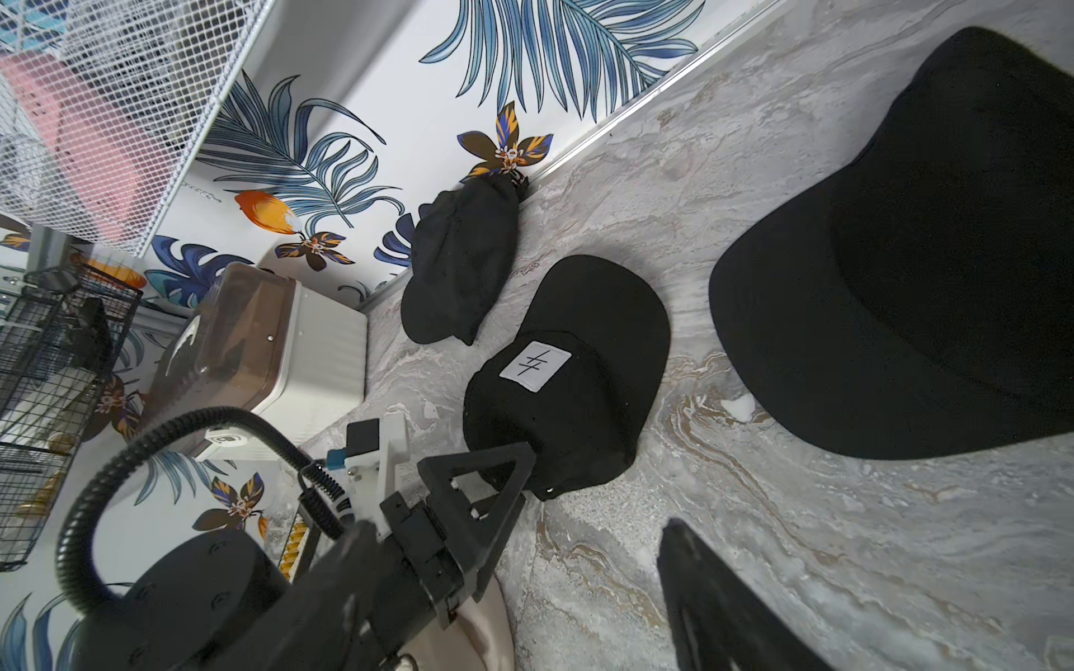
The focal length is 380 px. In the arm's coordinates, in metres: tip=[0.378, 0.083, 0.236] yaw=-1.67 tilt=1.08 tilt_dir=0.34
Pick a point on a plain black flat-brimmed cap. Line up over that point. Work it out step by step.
Plain black flat-brimmed cap: pixel (931, 260)
Spot straight below the gripper: (729, 536)
Gap right in the image ≈ 0.133 m
Gap up in the image ≈ 0.119 m
Image right, in the arm's axes = (cos(yaw), sin(yaw)) = (cos(-1.67), sin(-1.67)) = (-0.099, -0.995)
Image up, in the arm's axes = (-sin(yaw), cos(yaw)) = (0.995, -0.099)
Move = gap right × image right + gap up × image up = 0.133 × (-0.099, -0.995) + 0.119 × (0.995, -0.099) = (0.105, -0.144) m
New position = tip + move = (0.378, 0.083) + (0.105, -0.144) = (0.483, -0.061) m
Distance to move = √(0.105² + (-0.144)²) = 0.178 m
Lined up to begin with (within 0.02 m)? 0.178 ≥ 0.02, so no
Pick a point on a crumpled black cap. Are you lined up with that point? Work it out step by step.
Crumpled black cap: pixel (460, 267)
Spot straight below the gripper: (729, 536)
Gap right in the image ≈ -0.213 m
Gap up in the image ≈ 0.255 m
Image right, in the arm's axes = (cos(yaw), sin(yaw)) = (cos(-1.67), sin(-1.67)) = (-0.099, -0.995)
Image up, in the arm's axes = (-sin(yaw), cos(yaw)) = (0.995, -0.099)
Move = gap right × image right + gap up × image up = -0.213 × (-0.099, -0.995) + 0.255 × (0.995, -0.099) = (0.275, 0.187) m
New position = tip + move = (0.378, 0.083) + (0.275, 0.187) = (0.653, 0.270) m
Distance to move = √(0.275² + 0.187²) = 0.333 m
Lined up (within 0.02 m)? 0.333 ≥ 0.02, so no
